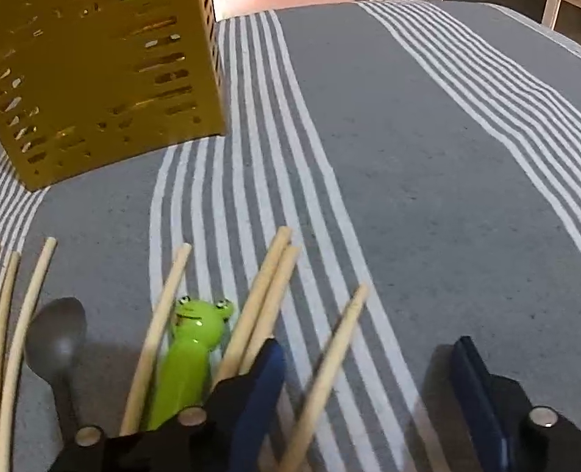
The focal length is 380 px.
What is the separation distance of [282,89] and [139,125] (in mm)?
96

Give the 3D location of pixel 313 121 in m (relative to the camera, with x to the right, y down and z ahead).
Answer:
(0.012, -0.065, 0.207)

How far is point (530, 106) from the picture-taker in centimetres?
19.4

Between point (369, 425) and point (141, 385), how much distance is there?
3.09 inches

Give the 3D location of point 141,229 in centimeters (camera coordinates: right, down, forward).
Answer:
(-7.2, -0.3, 17.0)

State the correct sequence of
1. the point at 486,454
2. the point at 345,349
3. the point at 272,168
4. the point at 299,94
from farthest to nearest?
the point at 299,94 → the point at 272,168 → the point at 345,349 → the point at 486,454

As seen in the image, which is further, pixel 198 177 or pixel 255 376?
pixel 198 177

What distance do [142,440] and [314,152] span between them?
0.499ft

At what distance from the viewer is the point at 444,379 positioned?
10.8 cm

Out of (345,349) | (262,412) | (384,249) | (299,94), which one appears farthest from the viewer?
(299,94)

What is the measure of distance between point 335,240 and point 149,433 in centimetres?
10.1

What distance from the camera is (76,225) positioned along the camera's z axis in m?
0.180

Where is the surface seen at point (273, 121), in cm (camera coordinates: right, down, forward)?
(-1.1, -6.6, 21.2)

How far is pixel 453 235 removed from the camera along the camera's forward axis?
0.142 metres

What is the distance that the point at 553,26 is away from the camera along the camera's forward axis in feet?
2.922

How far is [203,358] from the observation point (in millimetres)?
118

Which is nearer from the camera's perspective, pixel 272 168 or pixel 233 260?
pixel 233 260

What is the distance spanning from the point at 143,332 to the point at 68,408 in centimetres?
4.6

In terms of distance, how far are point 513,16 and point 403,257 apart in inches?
15.09

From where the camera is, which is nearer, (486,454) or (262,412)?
(486,454)

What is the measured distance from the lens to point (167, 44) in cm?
17.2

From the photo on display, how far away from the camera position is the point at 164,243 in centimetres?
16.2

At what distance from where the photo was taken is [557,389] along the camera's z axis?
95 mm
